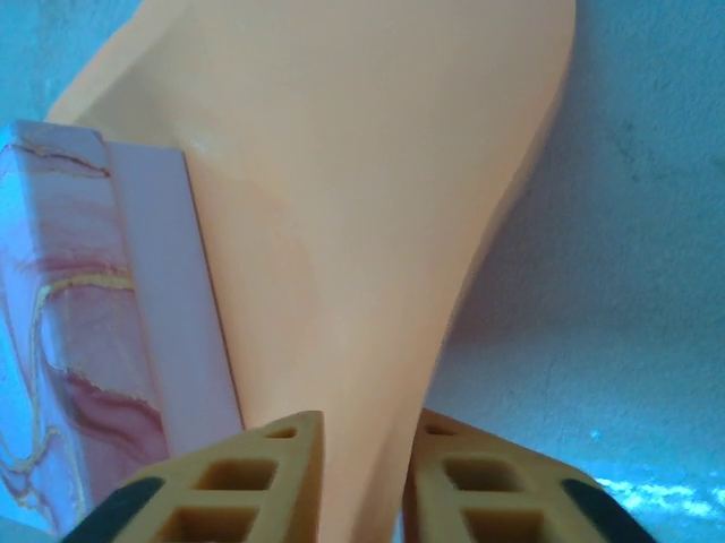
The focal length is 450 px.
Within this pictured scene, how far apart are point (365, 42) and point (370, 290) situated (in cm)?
8.4

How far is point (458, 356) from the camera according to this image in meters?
0.142

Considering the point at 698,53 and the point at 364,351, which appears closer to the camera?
the point at 698,53

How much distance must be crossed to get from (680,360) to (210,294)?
0.585ft

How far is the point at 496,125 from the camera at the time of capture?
127 mm

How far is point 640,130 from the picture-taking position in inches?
4.23

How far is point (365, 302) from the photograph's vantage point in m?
0.160

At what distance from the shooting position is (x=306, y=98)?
16.6 cm

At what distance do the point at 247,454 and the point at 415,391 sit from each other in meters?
0.088

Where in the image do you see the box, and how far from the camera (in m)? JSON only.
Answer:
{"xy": [68, 307], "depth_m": 0.156}

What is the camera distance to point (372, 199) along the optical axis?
0.506ft

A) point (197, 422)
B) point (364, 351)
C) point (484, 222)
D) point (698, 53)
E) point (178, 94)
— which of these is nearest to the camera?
point (698, 53)

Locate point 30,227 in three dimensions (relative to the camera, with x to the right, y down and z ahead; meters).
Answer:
(-0.115, -0.014, 0.155)

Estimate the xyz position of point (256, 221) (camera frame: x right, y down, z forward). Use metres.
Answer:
(-0.044, -0.020, 0.189)

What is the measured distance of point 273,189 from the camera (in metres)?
0.181

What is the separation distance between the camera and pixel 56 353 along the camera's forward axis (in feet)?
0.504

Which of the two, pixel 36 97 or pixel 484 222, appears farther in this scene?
pixel 36 97

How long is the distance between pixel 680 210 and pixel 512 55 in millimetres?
59
